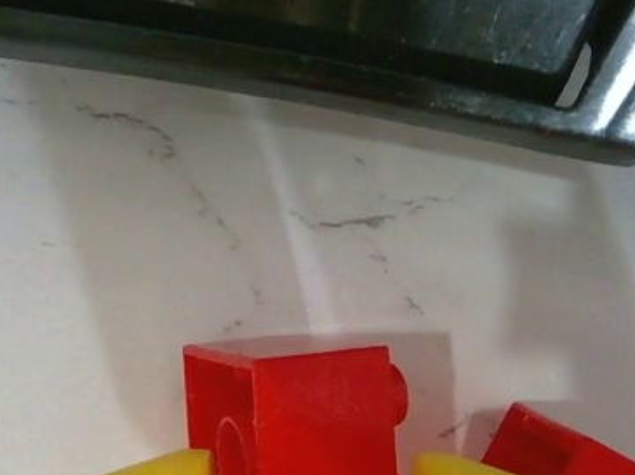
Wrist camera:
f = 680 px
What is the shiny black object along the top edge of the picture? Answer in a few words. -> A black tray or pan
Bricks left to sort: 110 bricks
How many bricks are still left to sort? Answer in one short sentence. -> There are 110 bricks left to sort.
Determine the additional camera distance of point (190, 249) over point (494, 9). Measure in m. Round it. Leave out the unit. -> 0.03
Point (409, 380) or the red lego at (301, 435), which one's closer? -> red lego at (301, 435)
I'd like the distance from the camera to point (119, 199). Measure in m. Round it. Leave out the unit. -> 0.12
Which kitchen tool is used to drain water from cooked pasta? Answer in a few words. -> A colander or strainer
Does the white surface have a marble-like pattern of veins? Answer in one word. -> Yes
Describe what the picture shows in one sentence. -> Two red toy bricks and the yellow tips of a gripper are at the bottom of a white marble-patterned surface, with part of a shiny black tray at the top.
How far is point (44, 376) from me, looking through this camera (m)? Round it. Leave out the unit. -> 0.11
